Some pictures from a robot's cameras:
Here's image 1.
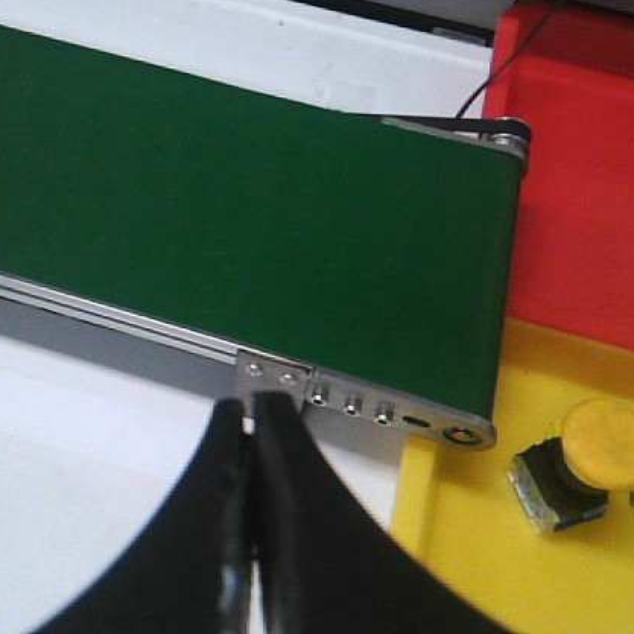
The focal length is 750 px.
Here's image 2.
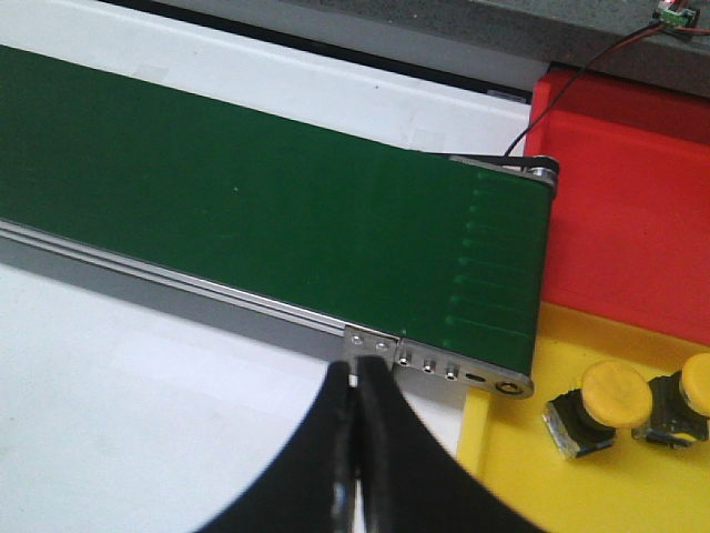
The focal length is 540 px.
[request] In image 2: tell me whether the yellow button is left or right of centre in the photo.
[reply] right
